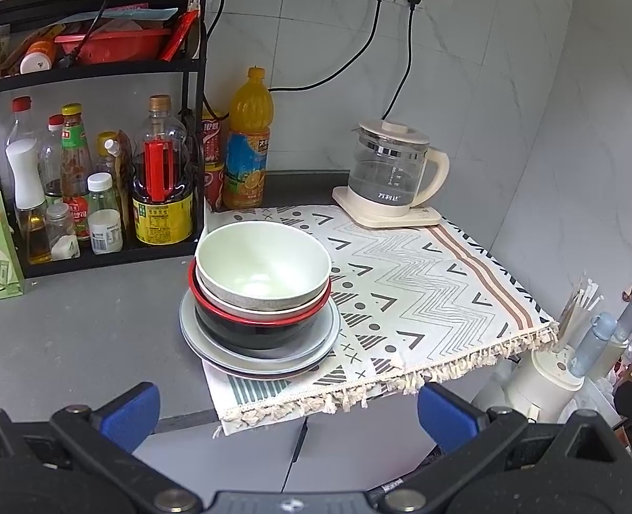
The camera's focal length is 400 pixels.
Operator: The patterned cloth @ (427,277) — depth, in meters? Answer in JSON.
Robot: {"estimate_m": 0.712}
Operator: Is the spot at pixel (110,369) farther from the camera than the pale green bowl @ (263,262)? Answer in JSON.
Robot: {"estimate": false}
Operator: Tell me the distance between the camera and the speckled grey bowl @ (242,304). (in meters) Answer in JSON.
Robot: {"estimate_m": 0.393}
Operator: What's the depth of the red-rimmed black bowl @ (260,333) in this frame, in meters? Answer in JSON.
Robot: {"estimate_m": 0.417}
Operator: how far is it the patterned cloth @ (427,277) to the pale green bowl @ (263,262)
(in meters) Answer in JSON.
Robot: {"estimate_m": 0.341}
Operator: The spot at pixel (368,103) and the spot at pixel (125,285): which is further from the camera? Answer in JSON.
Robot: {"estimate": "spot at pixel (368,103)"}
